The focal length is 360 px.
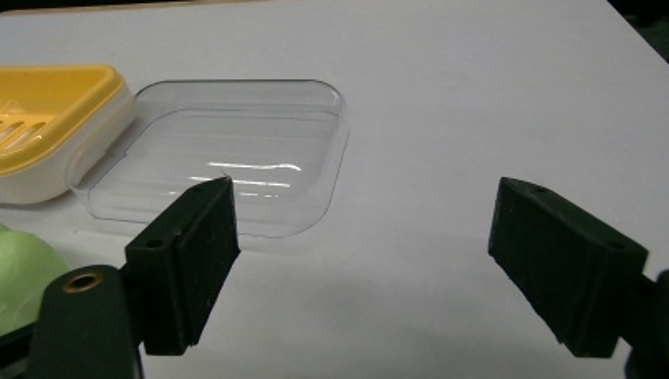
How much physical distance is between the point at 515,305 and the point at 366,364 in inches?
2.20

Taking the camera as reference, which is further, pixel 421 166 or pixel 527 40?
pixel 527 40

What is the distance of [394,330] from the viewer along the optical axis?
0.124 metres

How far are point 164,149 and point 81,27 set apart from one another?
0.961 feet

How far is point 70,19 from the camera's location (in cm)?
41.0

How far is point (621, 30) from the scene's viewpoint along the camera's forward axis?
10.18 inches

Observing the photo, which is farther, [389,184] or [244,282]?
[389,184]

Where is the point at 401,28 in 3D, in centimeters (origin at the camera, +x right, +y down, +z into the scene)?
(5.5, -13.3, 29.5)

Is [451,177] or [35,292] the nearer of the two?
[35,292]

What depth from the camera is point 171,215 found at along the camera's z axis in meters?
0.077

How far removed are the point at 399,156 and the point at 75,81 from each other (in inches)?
8.16

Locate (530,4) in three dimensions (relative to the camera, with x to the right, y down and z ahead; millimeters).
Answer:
(169, -160, 307)

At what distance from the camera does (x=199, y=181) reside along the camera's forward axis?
0.188m

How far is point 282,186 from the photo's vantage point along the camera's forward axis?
17.9 centimetres

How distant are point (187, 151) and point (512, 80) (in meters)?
0.203

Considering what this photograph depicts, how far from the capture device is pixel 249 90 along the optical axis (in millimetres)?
248

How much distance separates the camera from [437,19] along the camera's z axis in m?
0.303

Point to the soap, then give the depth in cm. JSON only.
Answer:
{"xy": [10, 260], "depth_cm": 12.3}
